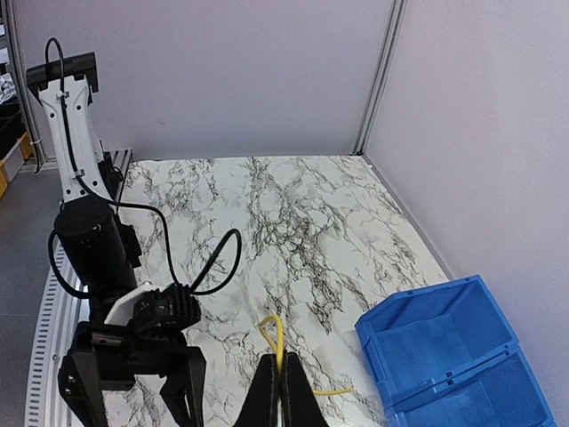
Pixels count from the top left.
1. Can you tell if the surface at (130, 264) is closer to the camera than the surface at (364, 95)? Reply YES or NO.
YES
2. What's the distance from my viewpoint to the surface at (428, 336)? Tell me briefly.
Around 19.2 inches.
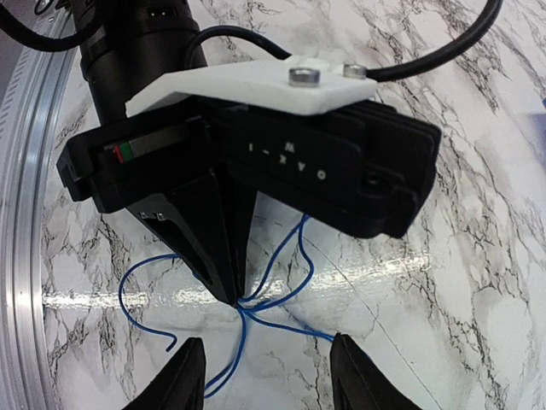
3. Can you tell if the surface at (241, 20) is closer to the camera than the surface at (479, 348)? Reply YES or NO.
NO
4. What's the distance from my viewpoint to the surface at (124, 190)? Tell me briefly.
Around 3.5 inches.
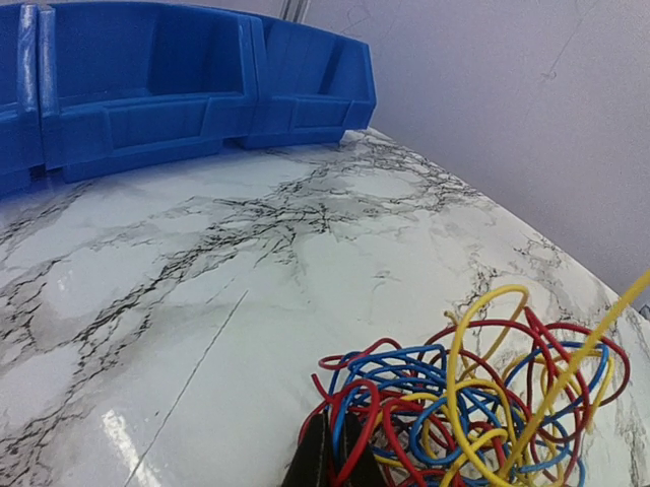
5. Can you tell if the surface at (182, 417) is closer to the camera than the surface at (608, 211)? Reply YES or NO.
YES
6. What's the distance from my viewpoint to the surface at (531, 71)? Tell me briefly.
Around 13.5 inches.
